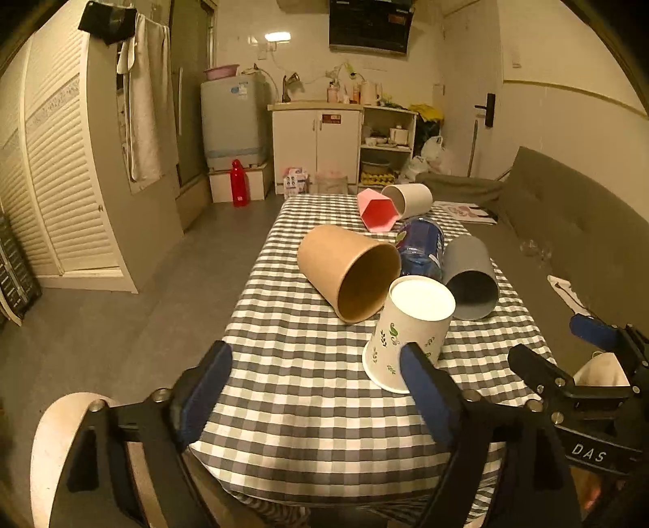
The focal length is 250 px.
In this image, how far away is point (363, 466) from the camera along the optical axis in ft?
0.46

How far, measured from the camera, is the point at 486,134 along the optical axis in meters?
1.21

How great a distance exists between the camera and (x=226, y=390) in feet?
0.63

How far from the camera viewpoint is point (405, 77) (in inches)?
67.22

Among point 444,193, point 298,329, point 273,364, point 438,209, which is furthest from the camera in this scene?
point 444,193

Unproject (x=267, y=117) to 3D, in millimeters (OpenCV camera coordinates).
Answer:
(-404, -1382, 1805)

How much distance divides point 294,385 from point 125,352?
0.96m

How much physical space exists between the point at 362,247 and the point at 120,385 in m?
0.96

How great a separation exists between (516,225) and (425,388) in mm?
1322

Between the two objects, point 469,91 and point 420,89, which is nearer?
point 469,91

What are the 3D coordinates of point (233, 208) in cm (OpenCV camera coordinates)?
(-65.5, -56.6, 189.2)

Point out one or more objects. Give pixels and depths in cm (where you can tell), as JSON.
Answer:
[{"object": "grey cup", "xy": [471, 276], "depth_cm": 30.3}, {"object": "blue bottle", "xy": [420, 248], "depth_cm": 26.0}, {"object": "white leaf-printed paper cup", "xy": [410, 329], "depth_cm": 16.1}, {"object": "brown paper cup", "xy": [349, 272]}, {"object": "pink cup", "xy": [375, 211], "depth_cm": 41.8}, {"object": "checked worktop", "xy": [308, 390], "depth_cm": 19.7}]

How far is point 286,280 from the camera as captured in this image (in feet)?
1.05

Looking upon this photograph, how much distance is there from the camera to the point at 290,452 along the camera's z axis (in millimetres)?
151

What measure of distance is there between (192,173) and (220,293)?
1.18m

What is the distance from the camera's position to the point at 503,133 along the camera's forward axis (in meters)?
1.03

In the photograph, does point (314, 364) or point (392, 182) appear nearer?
point (314, 364)

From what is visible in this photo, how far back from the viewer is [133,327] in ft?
2.86
